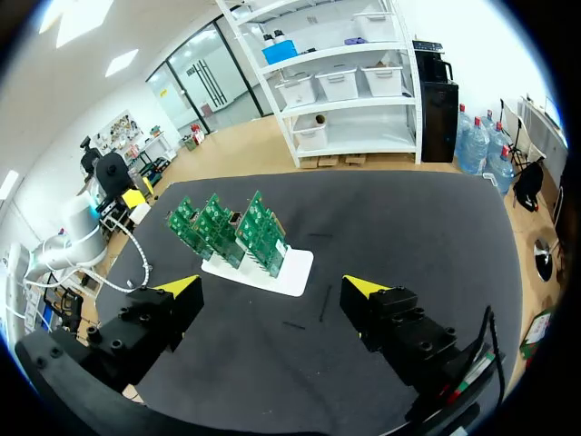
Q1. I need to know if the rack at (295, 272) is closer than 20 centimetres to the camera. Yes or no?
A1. no

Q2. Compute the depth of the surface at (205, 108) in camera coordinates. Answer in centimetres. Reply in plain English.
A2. The estimated depth of the surface at (205, 108) from the camera is 352.6 centimetres.

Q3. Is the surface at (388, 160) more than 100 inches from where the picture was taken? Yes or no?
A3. no

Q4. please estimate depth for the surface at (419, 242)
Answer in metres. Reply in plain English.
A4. The depth of the surface at (419, 242) is 0.241 metres.

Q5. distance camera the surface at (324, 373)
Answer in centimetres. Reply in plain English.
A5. From the lens, the surface at (324, 373) is about 17.5 centimetres away.

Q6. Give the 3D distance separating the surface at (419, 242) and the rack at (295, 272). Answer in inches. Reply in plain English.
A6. The distance of the surface at (419, 242) from the rack at (295, 272) is about 8.2 inches.

